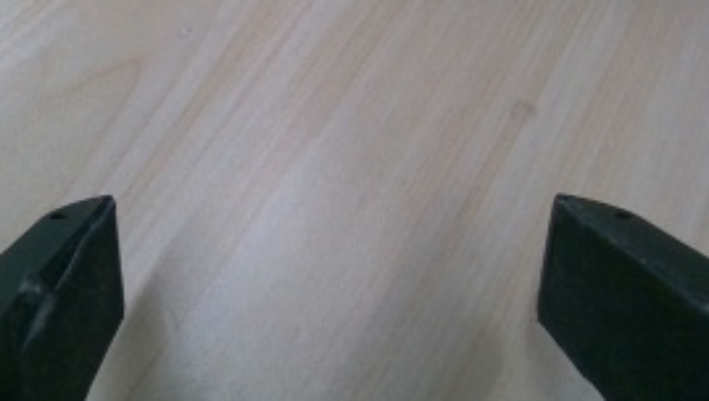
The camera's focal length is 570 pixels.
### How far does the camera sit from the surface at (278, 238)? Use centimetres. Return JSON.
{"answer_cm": 12.2}

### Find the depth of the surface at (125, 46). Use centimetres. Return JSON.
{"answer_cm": 13.8}

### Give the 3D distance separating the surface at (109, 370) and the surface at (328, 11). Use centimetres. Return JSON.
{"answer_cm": 10.2}

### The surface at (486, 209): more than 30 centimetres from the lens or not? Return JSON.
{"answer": false}

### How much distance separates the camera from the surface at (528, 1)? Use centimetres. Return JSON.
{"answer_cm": 15.8}

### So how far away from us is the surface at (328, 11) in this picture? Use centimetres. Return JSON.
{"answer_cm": 15.0}

